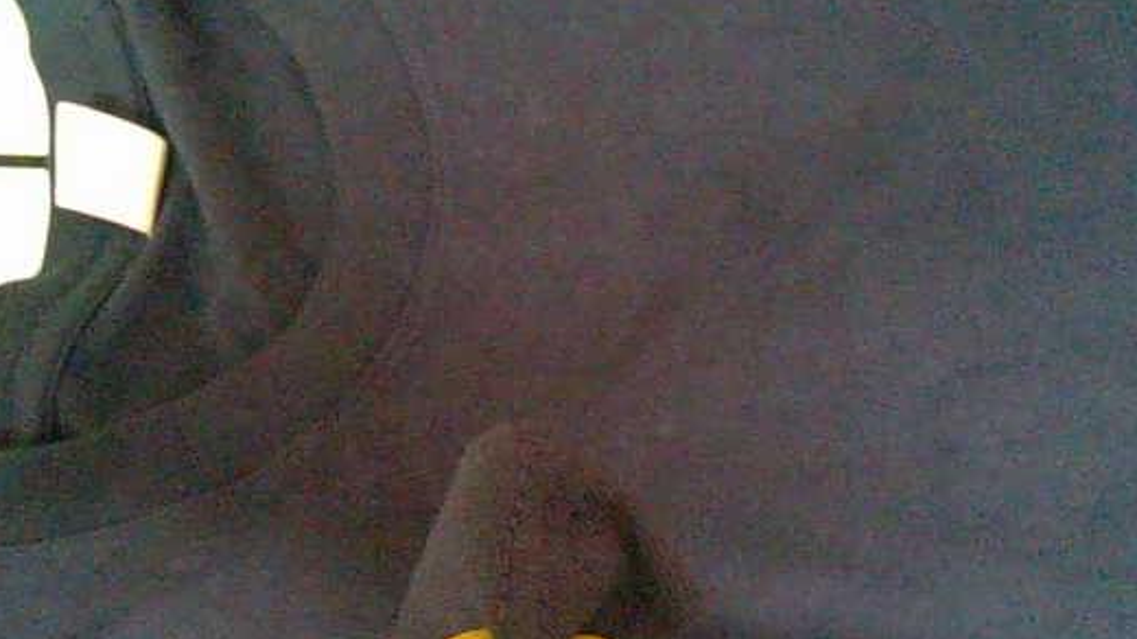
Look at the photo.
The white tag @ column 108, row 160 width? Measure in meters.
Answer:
0.025 meters.
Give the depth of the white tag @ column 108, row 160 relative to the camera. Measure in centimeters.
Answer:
20.6 centimeters.
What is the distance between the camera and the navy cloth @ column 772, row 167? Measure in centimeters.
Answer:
19.1 centimeters.
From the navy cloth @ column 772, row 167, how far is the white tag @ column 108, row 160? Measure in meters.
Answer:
0.155 meters.
